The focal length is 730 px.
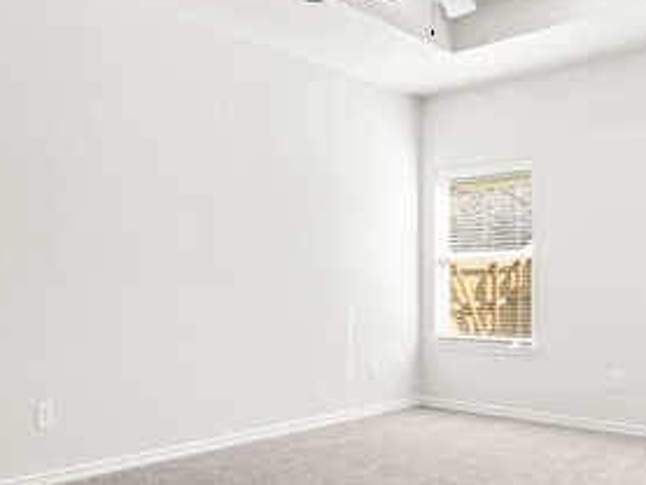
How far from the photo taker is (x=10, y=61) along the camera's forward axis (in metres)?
3.67

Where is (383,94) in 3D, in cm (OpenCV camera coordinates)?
(48, -119, 603)

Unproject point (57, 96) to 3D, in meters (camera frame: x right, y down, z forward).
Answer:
(-1.41, -0.77, 3.87)

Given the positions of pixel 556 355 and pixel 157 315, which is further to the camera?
pixel 556 355

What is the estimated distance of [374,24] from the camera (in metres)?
4.65

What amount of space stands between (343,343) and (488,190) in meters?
1.75

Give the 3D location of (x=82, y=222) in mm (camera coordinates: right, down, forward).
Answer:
(-1315, -104, 3953)

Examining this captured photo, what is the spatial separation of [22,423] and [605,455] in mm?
3354

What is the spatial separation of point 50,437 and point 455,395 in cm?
340

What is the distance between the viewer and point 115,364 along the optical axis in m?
4.06

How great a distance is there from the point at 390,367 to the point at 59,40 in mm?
3522

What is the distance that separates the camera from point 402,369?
6.07 metres

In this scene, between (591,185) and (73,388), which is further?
(591,185)

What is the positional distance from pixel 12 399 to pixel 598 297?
393cm

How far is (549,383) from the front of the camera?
18.0 feet

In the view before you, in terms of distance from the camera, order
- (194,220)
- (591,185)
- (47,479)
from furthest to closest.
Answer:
(591,185) → (194,220) → (47,479)

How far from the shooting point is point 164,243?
435 cm

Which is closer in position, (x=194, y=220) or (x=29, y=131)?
(x=29, y=131)

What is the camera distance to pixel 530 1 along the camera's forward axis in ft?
15.9

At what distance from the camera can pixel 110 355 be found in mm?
4041

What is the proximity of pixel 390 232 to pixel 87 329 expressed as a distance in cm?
285

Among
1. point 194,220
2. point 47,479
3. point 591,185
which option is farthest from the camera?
point 591,185

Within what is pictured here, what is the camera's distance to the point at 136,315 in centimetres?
417
